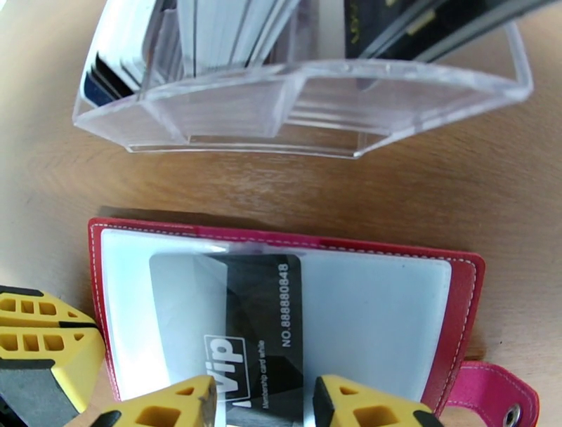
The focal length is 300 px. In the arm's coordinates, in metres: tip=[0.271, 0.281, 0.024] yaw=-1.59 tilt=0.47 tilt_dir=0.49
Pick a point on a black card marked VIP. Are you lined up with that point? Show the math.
Black card marked VIP: at (259, 316)
Going straight down, the gripper lands at: (288, 371)
Error right in the picture ≈ -0.009 m
Error up in the picture ≈ 0.022 m
Picture right, in the arm's axes = (cos(yaw), sin(yaw)) = (cos(-1.59), sin(-1.59)) = (-0.019, -1.000)
Picture up, in the arm's axes = (-sin(yaw), cos(yaw)) = (1.000, -0.019)
Move = error right × picture right + error up × picture up = -0.009 × (-0.019, -1.000) + 0.022 × (1.000, -0.019) = (0.022, 0.009) m
Target = tip + move = (0.271, 0.281) + (0.022, 0.009) = (0.293, 0.290) m
Length of the move = √(0.022² + 0.009²) = 0.024 m
Lined up (within 0.02 m)? 0.024 ≥ 0.02, so no
